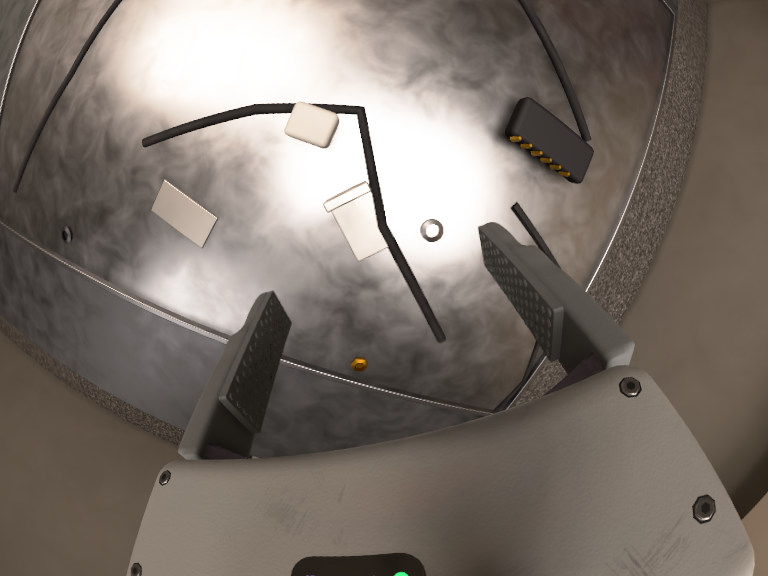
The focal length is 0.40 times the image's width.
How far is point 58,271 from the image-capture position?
344 mm

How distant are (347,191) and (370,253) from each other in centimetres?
9.2

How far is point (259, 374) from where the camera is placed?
111mm

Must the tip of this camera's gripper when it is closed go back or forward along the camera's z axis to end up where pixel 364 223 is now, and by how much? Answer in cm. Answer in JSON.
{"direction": "forward", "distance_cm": 21.8}

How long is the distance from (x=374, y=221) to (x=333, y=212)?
5.1 centimetres

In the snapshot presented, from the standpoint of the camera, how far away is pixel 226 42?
0.837ft

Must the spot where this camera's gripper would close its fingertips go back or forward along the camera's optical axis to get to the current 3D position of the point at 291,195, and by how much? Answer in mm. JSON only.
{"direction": "forward", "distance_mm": 198}

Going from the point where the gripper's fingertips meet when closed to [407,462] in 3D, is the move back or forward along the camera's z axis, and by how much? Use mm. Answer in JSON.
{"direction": "back", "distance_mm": 105}

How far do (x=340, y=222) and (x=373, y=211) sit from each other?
42mm

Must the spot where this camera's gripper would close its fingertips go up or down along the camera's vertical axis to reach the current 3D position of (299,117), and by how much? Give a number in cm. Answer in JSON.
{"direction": "up", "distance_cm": 16.9}

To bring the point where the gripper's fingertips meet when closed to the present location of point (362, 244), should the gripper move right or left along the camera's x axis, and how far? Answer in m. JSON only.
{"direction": "left", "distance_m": 0.024}

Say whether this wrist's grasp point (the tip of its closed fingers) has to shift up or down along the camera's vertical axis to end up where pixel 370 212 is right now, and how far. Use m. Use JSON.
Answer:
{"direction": "up", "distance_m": 0.086}

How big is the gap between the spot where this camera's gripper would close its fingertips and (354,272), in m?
0.247

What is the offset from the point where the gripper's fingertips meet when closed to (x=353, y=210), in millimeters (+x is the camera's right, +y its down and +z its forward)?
(-34, -88, 211)

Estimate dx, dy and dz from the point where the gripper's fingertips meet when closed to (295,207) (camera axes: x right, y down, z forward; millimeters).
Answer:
(-104, -93, 204)

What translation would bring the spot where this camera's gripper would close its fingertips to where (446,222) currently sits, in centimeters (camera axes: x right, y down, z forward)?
(8.2, -7.8, 23.0)

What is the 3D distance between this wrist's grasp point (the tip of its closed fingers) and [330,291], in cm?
26.0

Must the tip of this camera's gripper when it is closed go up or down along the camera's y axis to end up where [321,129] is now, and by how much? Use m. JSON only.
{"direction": "up", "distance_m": 0.156}

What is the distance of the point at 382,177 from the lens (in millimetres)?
348

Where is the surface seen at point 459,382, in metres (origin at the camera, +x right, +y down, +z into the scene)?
(0.126, 0.158, 0.482)
